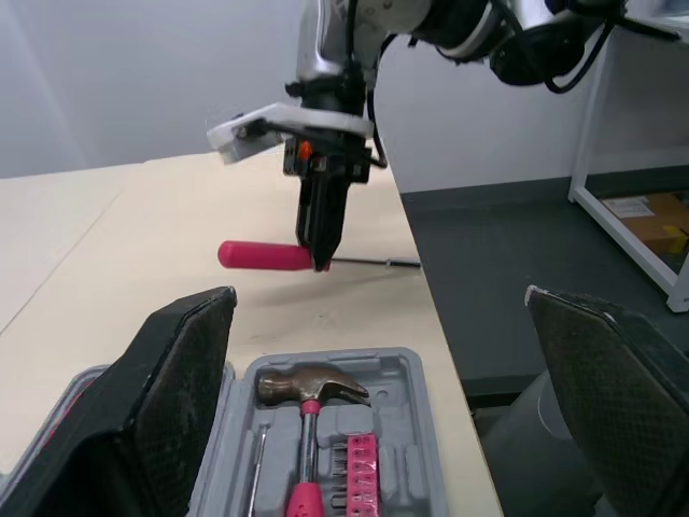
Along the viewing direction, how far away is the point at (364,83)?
Somewhere near 11.9 inches.
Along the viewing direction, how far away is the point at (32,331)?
Somewhere near 15.0 inches.
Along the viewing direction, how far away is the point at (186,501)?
Somewhere near 2.7 inches.
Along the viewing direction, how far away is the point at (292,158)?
Somewhere near 12.0 inches.
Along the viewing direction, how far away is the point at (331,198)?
Somewhere near 12.1 inches.
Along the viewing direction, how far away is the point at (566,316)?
Somewhere near 3.3 inches.
